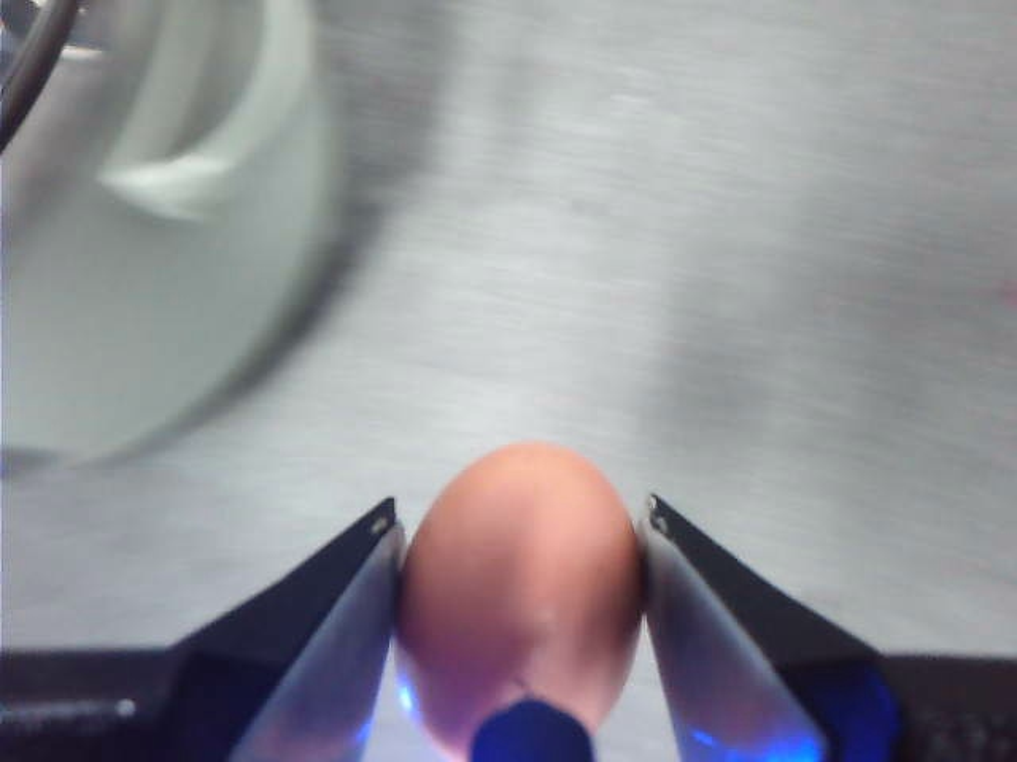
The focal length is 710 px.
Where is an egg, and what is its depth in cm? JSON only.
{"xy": [520, 596], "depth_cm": 10.5}
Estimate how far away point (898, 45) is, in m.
0.278
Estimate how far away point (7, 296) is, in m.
0.170
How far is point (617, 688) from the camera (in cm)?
11.2
